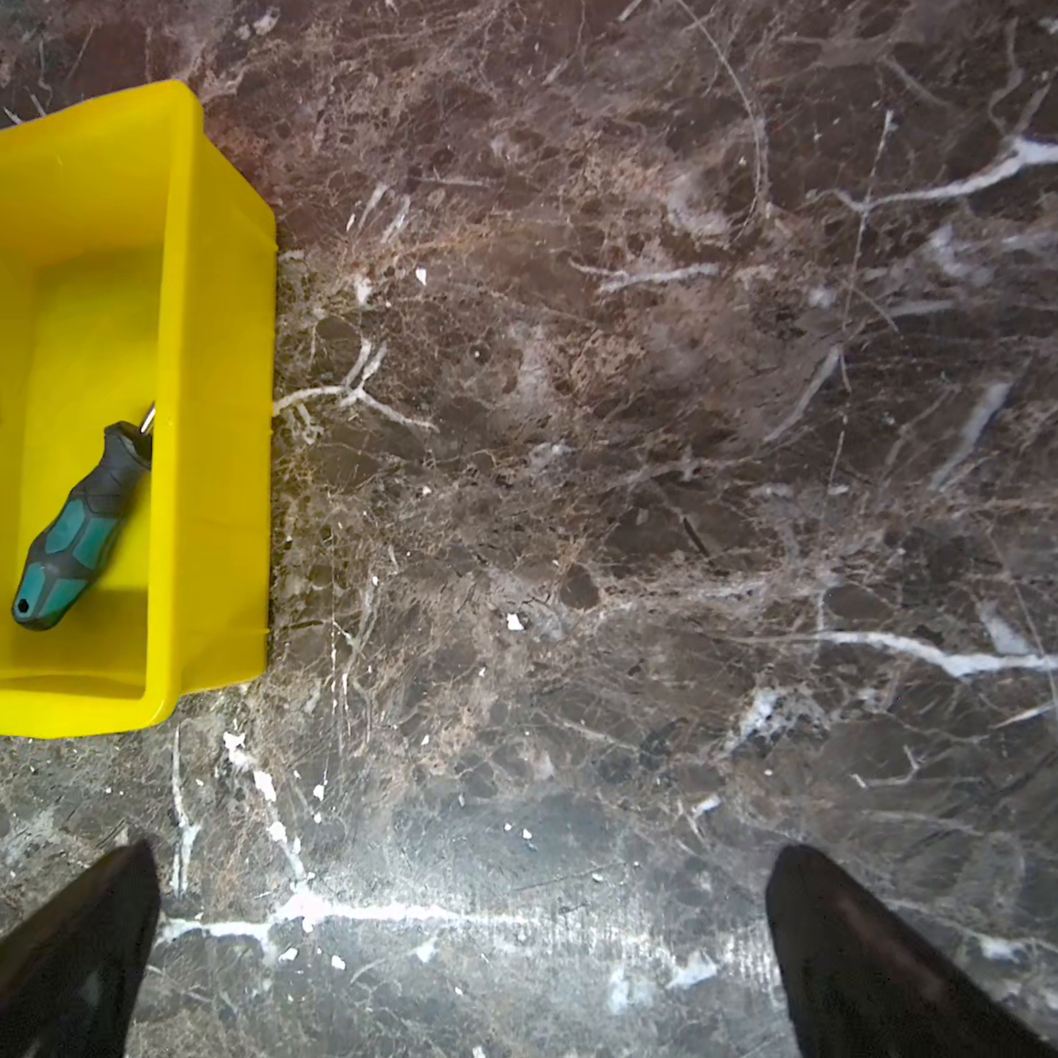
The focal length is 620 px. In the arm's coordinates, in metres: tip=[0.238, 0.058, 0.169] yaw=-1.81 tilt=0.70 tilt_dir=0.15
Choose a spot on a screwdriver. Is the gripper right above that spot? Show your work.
Screwdriver: pixel (71, 549)
Going straight down, the gripper lands at: (579, 725)
Error right in the picture ≈ -0.229 m
Error up in the picture ≈ 0.069 m
Picture right, in the arm's axes = (cos(yaw), sin(yaw)) = (cos(-1.81), sin(-1.81)) = (-0.237, -0.972)
Picture up, in the arm's axes = (-sin(yaw), cos(yaw)) = (0.972, -0.237)
Move = error right × picture right + error up × picture up = -0.229 × (-0.237, -0.972) + 0.069 × (0.972, -0.237) = (0.121, 0.206) m
Goal = tip + move = (0.238, 0.058) + (0.121, 0.206) = (0.359, 0.264) m
Distance to move = √(0.121² + 0.206²) = 0.239 m
Lined up (within 0.02 m)? 0.239 ≥ 0.02, so no
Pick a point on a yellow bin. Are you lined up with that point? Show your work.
Yellow bin: pixel (77, 237)
Going straight down, the gripper lands at: (579, 725)
Error right in the picture ≈ -0.245 m
Error up in the picture ≈ 0.219 m
Picture right, in the arm's axes = (cos(yaw), sin(yaw)) = (cos(-1.81), sin(-1.81)) = (-0.237, -0.972)
Picture up, in the arm's axes = (-sin(yaw), cos(yaw)) = (0.972, -0.237)
Move = error right × picture right + error up × picture up = -0.245 × (-0.237, -0.972) + 0.219 × (0.972, -0.237) = (0.271, 0.186) m
Goal = tip + move = (0.238, 0.058) + (0.271, 0.186) = (0.509, 0.244) m
Distance to move = √(0.271² + 0.186²) = 0.329 m
Lined up (within 0.02 m)? 0.329 ≥ 0.02, so no
